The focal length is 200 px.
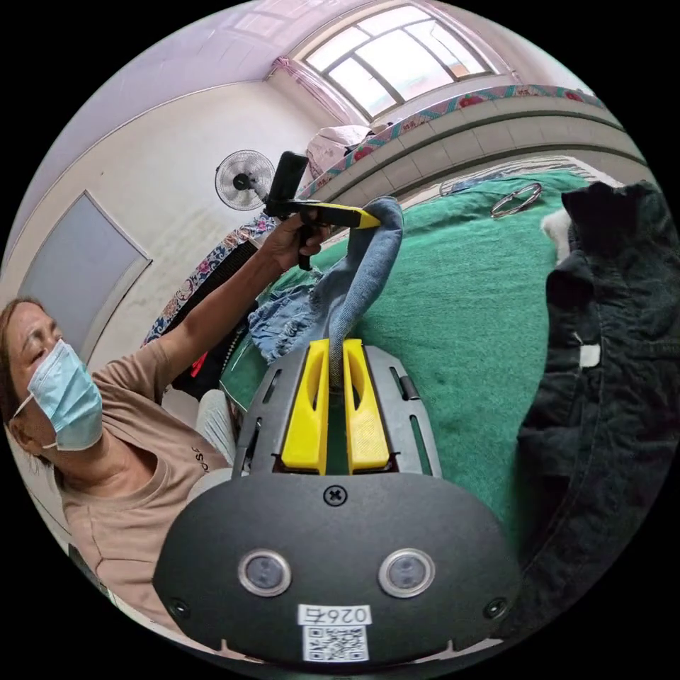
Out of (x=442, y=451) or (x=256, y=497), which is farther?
(x=442, y=451)

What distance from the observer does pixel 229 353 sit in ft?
3.32

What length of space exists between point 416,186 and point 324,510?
1.78 meters

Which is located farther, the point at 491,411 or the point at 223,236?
the point at 223,236

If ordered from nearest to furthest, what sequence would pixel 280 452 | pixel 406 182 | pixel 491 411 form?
pixel 280 452 < pixel 491 411 < pixel 406 182

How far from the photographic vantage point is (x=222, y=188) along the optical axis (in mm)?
1155

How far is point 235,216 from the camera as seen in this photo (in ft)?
5.31

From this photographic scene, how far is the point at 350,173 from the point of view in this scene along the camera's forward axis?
128.3 cm

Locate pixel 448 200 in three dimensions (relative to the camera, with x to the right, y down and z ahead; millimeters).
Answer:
(334, -448, 472)

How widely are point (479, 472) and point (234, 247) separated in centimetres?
204.5

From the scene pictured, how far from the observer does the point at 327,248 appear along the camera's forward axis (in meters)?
0.97

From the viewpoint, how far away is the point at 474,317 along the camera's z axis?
25.3cm

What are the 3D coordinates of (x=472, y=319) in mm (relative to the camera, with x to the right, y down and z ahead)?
(192, -36, 254)

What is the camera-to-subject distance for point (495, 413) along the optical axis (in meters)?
0.17

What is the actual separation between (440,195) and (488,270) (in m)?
0.54

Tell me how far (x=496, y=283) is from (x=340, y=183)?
1.74 m

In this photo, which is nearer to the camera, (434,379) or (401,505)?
(401,505)

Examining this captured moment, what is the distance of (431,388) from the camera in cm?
23.8

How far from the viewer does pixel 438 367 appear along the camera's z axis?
24.8 centimetres

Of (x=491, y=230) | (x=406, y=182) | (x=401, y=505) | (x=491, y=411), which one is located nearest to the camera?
(x=401, y=505)

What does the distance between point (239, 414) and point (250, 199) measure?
1.67 meters

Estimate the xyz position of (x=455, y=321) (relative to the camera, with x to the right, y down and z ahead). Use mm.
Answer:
(174, -33, 273)
